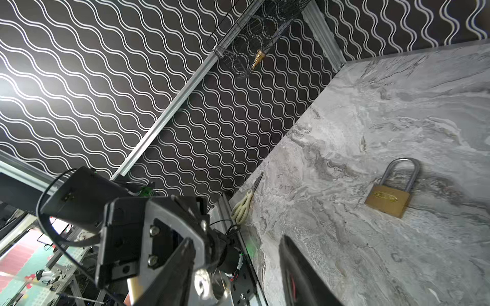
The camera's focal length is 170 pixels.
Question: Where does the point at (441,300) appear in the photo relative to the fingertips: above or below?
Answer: below

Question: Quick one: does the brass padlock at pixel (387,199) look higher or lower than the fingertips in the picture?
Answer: higher

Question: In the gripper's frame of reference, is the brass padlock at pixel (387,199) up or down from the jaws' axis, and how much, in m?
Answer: 0.134 metres down

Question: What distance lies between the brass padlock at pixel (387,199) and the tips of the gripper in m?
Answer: 0.361 metres

